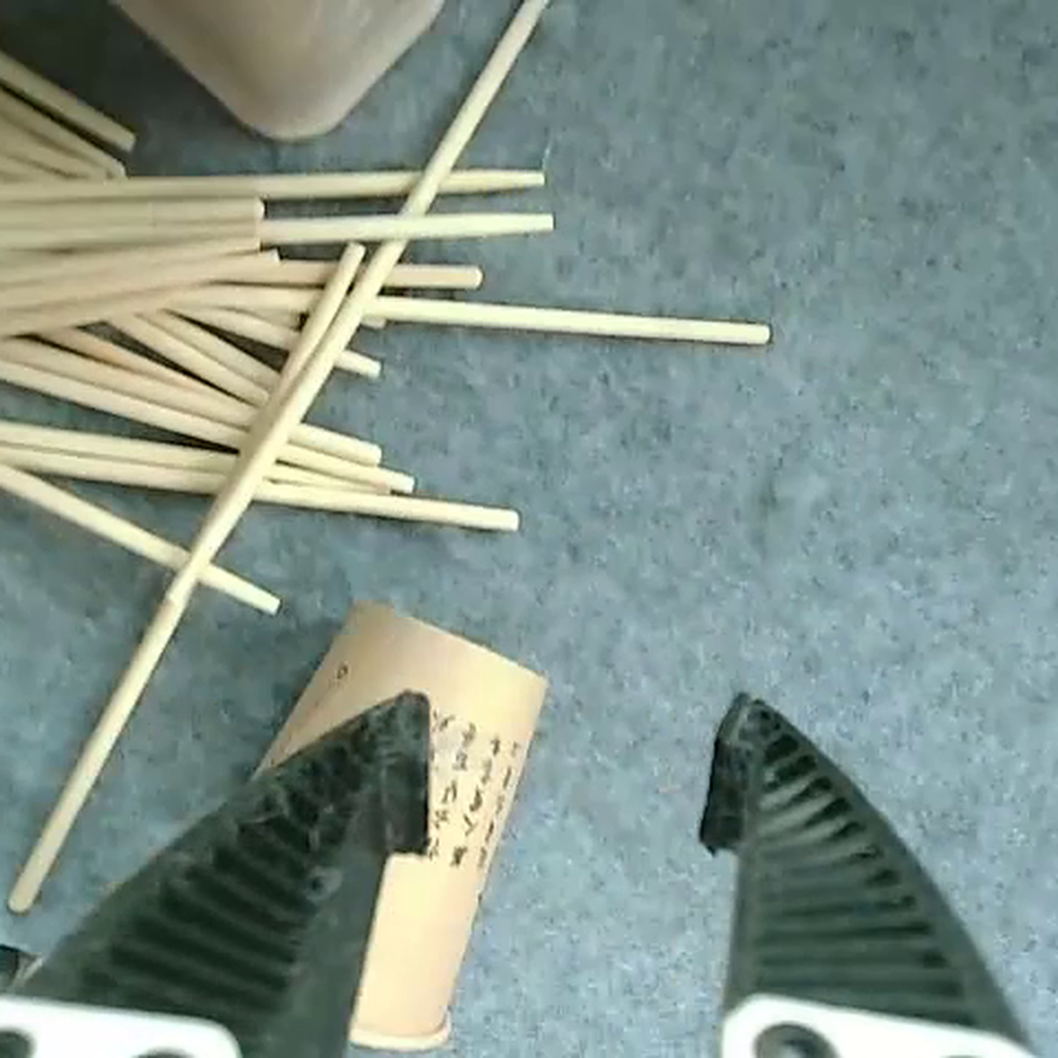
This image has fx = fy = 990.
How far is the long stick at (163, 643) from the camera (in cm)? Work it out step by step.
True span: about 16.0 cm
Edge pixels: (22, 912), (314, 356)
Span in the image = sqrt((314 - 22)^2 + (912 - 356)^2) = 628 px
Depth = focal length * true span / span in the image = 990 * 16.0 / 628 = 25.2 cm
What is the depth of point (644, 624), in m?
0.288
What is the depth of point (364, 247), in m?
0.257
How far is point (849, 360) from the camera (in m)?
0.296
